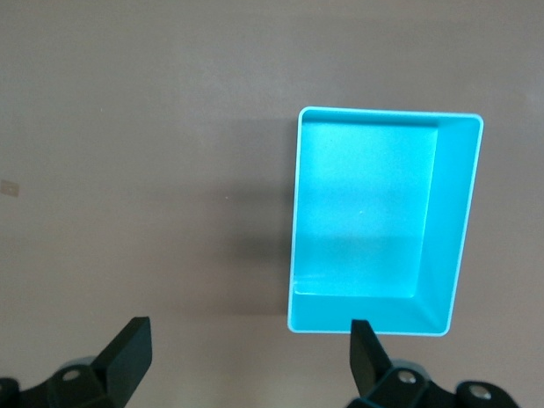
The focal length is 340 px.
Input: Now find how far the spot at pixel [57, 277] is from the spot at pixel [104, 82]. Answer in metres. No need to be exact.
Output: It comes to 0.34 metres.
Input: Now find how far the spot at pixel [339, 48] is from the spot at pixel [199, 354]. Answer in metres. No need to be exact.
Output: It comes to 0.57 metres.
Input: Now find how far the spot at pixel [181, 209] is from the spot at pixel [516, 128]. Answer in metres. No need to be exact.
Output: It comes to 0.55 metres.
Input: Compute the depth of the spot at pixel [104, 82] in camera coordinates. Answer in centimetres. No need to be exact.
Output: I'd say 52 centimetres.
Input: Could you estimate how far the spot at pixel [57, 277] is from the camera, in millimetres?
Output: 585 millimetres or so.
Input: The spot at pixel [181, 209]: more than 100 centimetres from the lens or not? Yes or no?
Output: No.
